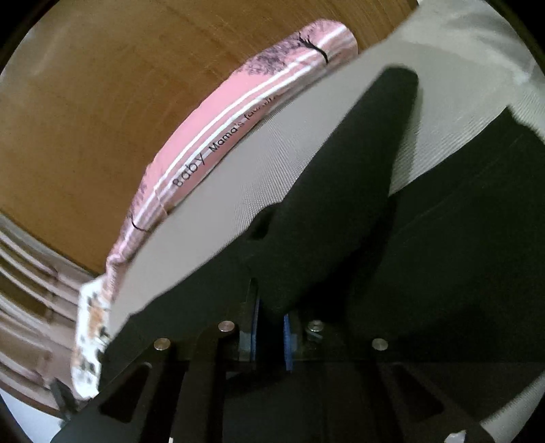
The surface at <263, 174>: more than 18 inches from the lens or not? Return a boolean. False
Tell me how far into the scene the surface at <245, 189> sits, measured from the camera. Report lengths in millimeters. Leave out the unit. 289
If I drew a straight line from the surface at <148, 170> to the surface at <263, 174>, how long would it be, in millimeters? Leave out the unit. 335
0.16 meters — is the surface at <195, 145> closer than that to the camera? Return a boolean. False
